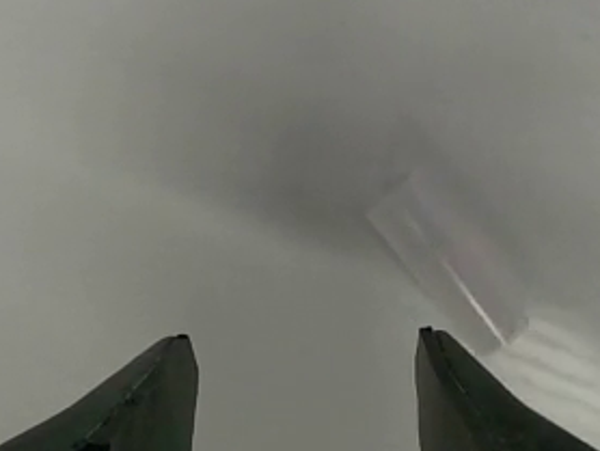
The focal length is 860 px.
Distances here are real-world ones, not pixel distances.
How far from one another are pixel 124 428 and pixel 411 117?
0.098 meters

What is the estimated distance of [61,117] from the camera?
0.657 ft

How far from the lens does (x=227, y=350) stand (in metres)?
0.205

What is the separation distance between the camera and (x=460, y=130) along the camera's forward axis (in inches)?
6.86

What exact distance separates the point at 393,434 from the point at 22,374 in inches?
3.88

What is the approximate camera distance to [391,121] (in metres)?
0.178

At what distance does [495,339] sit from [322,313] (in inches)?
1.54

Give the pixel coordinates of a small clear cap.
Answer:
[447, 253]

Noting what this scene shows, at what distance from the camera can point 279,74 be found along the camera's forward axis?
18.2 cm

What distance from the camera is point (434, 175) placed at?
0.178 meters

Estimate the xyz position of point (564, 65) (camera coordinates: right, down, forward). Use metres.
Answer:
(0.052, -0.031, 0.165)

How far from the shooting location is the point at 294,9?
0.582 ft

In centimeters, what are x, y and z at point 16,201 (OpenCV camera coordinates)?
(-6.9, -0.6, 21.0)

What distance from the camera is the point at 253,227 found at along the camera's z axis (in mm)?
194

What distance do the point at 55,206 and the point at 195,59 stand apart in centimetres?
5.2

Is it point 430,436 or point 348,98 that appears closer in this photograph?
point 430,436

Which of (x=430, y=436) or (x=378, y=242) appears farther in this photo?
(x=378, y=242)

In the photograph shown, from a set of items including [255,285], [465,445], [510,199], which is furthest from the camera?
[255,285]
